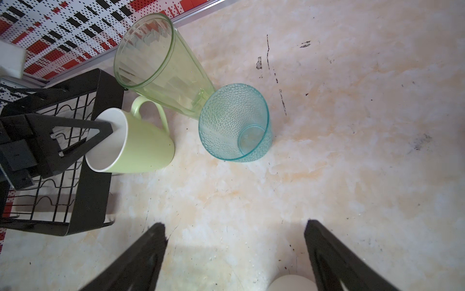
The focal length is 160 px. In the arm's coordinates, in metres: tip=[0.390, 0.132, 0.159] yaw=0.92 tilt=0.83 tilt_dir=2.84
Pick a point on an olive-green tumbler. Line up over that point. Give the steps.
Olive-green tumbler: at (161, 68)
Spot straight below the gripper: (272, 213)
Offset right in the image ≈ -0.080 m
Offset up in the image ≈ 0.134 m
Image right, in the arm's axes = (cos(yaw), sin(yaw)) = (cos(0.92), sin(0.92)) = (0.606, 0.796)
Image up, in the arm's axes = (-sin(yaw), cos(yaw)) = (-0.796, 0.606)
Move = offset right × image right + offset up × image up = -0.080 × (0.606, 0.796) + 0.134 × (-0.796, 0.606) = (-0.155, 0.018) m
Target = tip + move = (0.390, 0.132) + (-0.155, 0.018) = (0.235, 0.150) m
Length of the move = √((-0.155)² + 0.018²) = 0.156 m
Lined up before the move (within 0.02 m)? 0.156 ≥ 0.02, so no
